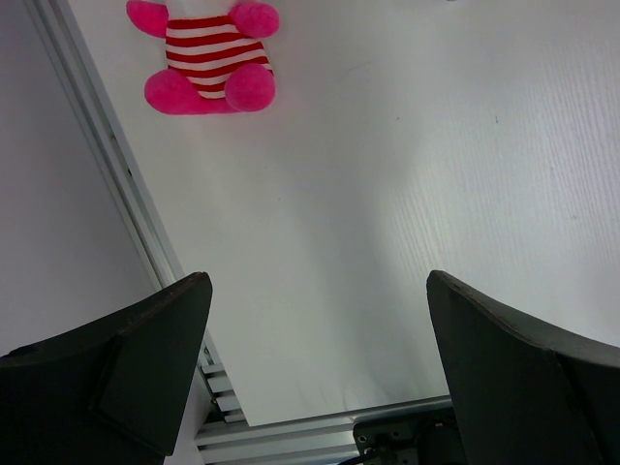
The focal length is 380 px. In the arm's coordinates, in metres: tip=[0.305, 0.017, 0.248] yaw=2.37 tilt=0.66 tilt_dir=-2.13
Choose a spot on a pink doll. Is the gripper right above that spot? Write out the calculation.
Pink doll: at (218, 73)
Going straight down, the gripper lands at: (358, 199)
Offset right in the picture ≈ -0.109 m
Offset up in the picture ≈ 0.110 m
Picture right, in the arm's axes = (cos(yaw), sin(yaw)) = (cos(2.37), sin(2.37)) = (-0.717, 0.697)
Picture up, in the arm's axes = (-sin(yaw), cos(yaw)) = (-0.697, -0.717)
Move = offset right * picture right + offset up * picture up = -0.109 * (-0.717, 0.697) + 0.110 * (-0.697, -0.717) = (0.001, -0.155) m
Target = tip + move = (0.305, 0.017) + (0.001, -0.155) = (0.306, -0.138) m
Length of the move = sqrt(0.001^2 + (-0.155)^2) = 0.155 m
Lined up (within 0.02 m)? 0.155 >= 0.02, so no
